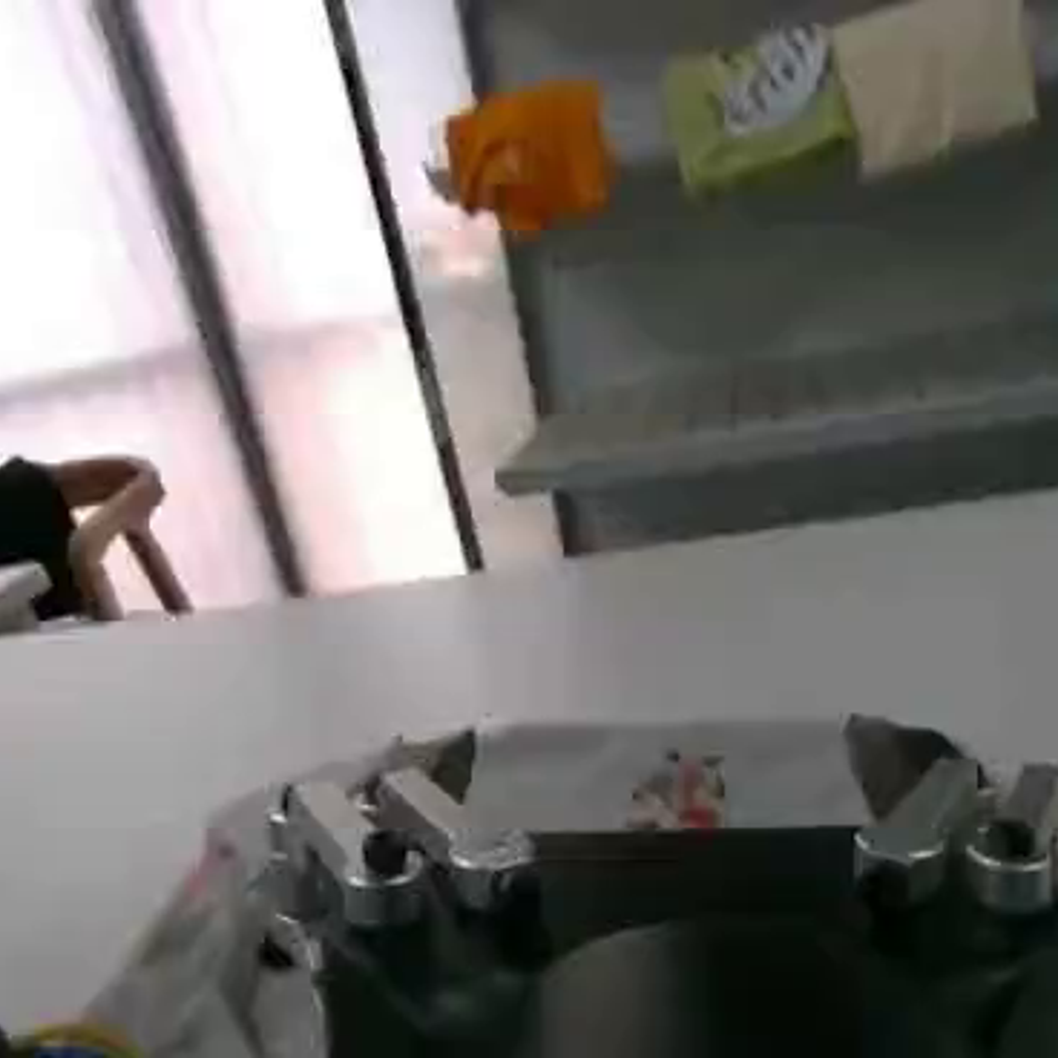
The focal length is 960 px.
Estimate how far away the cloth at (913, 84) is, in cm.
98.1
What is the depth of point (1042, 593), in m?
0.474
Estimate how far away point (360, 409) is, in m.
1.877
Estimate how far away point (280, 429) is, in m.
1.925
